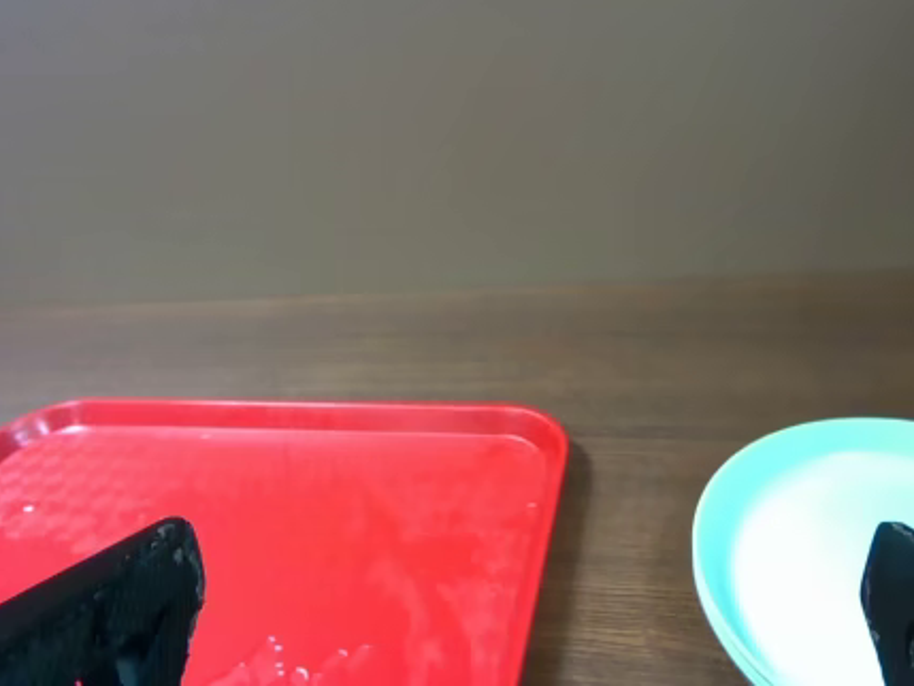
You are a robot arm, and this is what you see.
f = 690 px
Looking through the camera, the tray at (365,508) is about 381 mm away.
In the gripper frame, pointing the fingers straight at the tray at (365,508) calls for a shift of 94 mm left and 191 mm down.
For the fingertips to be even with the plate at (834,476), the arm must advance 202 mm.
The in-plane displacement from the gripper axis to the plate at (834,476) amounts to 147 mm right and 149 mm down.
